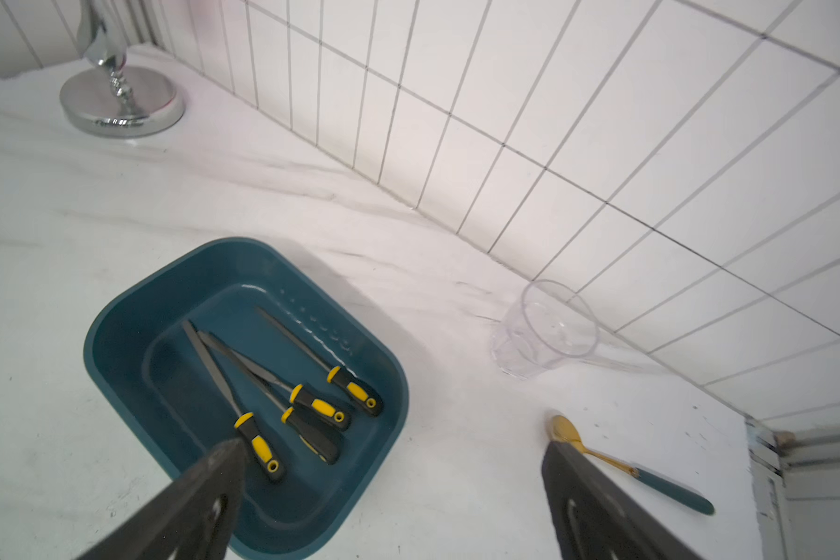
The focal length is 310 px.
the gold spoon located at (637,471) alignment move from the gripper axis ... Right: 26 cm; down: 23 cm
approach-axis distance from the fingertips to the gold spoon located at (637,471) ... 15 cm
